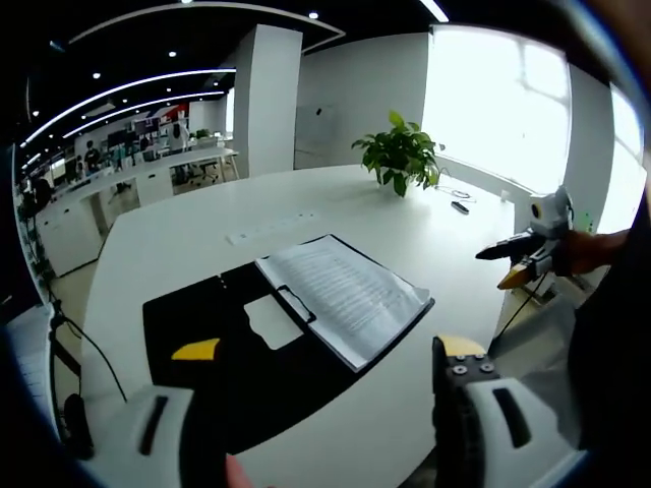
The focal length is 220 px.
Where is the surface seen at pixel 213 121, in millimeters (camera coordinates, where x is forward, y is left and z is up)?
(5445, 3781, 4015)

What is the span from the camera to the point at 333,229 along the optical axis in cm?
60.7

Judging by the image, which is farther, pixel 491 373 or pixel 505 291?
pixel 505 291

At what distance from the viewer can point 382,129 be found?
8.153 ft

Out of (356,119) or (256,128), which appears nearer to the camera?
(256,128)

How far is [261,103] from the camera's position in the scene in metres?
2.254

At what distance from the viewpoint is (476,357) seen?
6.8 centimetres

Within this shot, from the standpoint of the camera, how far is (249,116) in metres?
2.254

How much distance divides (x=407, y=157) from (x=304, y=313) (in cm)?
70.6

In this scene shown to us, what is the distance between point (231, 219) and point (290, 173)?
631mm

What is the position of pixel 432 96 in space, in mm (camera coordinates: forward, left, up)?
(1867, -1232, 1750)

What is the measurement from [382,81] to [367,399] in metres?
3.158

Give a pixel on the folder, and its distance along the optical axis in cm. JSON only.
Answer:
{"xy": [235, 357], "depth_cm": 25.5}

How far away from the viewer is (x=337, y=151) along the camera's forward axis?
3.104m

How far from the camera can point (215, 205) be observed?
27.97 inches

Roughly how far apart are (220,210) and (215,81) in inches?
275.87

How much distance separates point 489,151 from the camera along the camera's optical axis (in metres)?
1.679

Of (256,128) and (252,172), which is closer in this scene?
(256,128)
